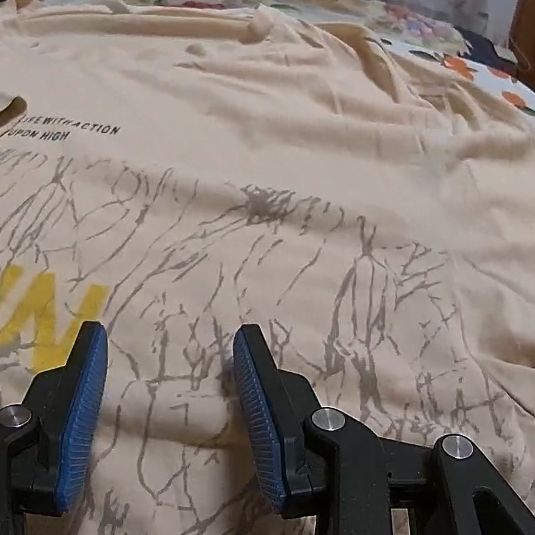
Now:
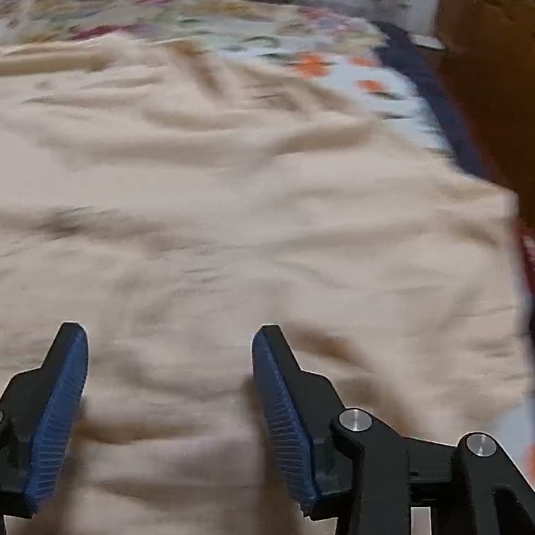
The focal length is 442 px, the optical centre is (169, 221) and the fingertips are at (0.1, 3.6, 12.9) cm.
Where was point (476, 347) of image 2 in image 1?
out of view
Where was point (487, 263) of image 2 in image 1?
out of view
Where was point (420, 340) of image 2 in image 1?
out of view
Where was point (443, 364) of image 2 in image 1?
out of view
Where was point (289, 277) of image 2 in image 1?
[492, 288]
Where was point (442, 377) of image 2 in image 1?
out of view
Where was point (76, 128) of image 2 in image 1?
[249, 100]
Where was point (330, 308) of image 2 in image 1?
[529, 323]
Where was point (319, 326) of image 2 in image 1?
[521, 339]
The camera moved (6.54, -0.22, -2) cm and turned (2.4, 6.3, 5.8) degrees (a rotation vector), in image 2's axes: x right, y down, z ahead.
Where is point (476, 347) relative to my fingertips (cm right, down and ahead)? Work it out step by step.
In image 1: out of view, so can't triangulate
Estimated depth ≈ 13.9 cm
Right of the camera ≈ 12.2 cm
Down from the camera ≈ 5.0 cm
Offset = (right, down, depth) - fingertips = (12.2, 5.0, 13.9) - (0.1, 3.6, 12.9) = (12.1, 1.4, 1.0) cm
Between the fingers? no
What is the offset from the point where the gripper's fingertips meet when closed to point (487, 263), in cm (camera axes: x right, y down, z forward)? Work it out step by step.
In image 1: out of view, so can't triangulate
Estimated depth ≈ 15.5 cm
Right of the camera ≈ 13.9 cm
Down from the camera ≈ 1.9 cm
Offset = (right, down, depth) - fingertips = (13.9, 1.9, 15.5) - (0.1, 3.6, 12.9) = (13.8, -1.7, 2.6) cm
Between the fingers? no
